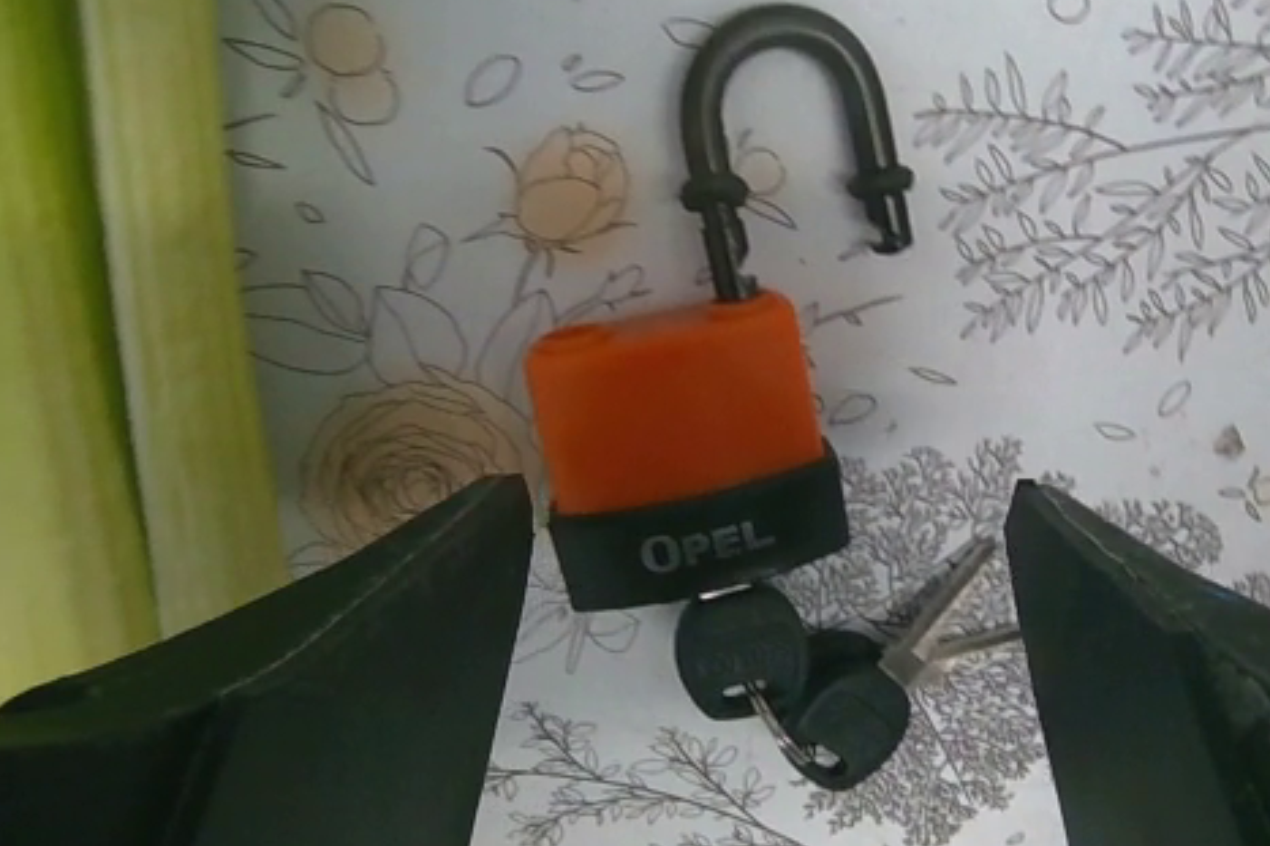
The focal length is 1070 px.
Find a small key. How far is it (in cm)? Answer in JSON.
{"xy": [735, 640], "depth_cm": 17.7}
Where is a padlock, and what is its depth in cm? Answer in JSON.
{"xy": [694, 471], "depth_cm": 16.0}
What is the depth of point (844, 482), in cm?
18.9
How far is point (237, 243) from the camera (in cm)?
16.1
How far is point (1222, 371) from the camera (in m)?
0.193
